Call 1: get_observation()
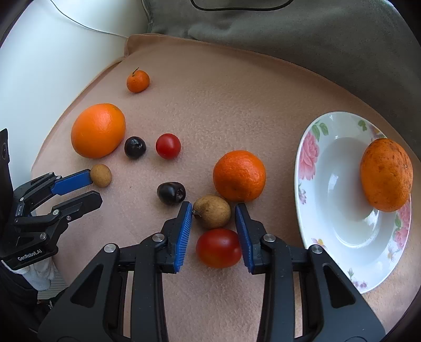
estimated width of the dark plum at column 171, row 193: 2.4 cm.
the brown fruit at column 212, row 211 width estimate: 2.5 cm.
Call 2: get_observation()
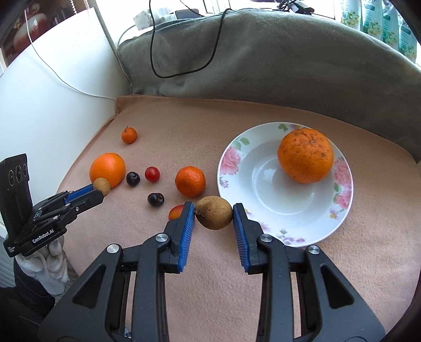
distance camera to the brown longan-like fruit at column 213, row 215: 11.0 cm.
